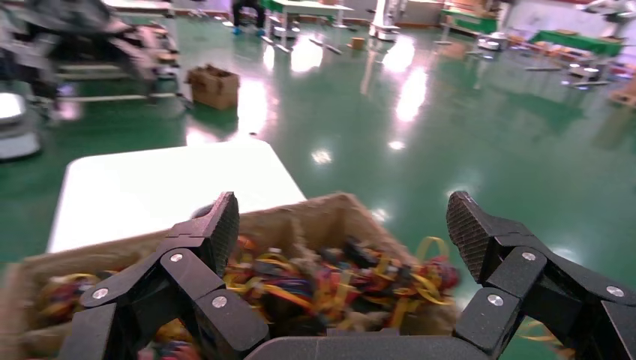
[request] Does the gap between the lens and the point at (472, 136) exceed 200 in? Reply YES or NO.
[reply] NO
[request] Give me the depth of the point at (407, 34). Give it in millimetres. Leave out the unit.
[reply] 7734
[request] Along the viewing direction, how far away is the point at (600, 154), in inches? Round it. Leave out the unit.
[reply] 127
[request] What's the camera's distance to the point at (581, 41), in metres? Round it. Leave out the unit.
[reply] 5.54
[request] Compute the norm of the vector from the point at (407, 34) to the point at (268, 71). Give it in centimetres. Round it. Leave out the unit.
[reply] 497
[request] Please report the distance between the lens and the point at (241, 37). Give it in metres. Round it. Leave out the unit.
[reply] 5.71
